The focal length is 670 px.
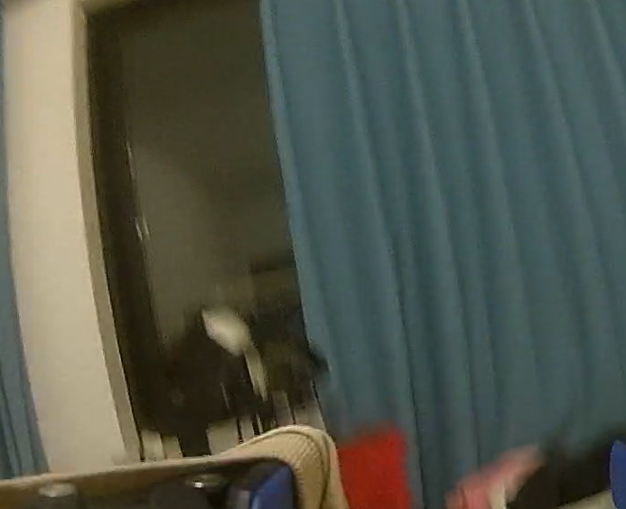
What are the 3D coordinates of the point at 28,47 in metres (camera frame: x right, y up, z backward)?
(-0.972, 0.677, -2.027)

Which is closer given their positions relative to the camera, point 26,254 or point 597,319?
point 597,319

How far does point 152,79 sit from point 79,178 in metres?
0.400

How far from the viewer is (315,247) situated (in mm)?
1687

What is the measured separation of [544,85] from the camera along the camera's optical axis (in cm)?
165.8

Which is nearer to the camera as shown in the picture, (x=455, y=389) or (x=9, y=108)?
(x=455, y=389)

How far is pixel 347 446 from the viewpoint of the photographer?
131.6cm

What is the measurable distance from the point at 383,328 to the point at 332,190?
0.371m

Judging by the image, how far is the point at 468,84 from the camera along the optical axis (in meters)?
1.703

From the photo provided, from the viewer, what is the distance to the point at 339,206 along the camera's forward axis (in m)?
1.705

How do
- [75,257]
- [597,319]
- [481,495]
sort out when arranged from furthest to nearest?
[75,257]
[597,319]
[481,495]

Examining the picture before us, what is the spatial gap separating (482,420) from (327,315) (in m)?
0.467

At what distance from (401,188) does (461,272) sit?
264mm

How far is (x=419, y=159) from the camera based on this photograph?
169.0 cm

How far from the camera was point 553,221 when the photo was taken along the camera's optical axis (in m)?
1.629

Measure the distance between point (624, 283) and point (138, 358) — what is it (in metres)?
1.405

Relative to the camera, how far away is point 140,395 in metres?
1.959

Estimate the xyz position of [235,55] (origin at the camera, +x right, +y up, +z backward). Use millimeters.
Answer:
(-259, 615, -2039)

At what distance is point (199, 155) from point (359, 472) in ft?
3.712

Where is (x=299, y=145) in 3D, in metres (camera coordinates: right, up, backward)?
(-0.040, 0.280, -1.724)

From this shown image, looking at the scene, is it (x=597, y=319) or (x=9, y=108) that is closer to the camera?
(x=597, y=319)

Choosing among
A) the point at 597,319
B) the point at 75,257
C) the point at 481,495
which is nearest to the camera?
the point at 481,495

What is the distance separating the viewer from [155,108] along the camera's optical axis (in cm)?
208.3
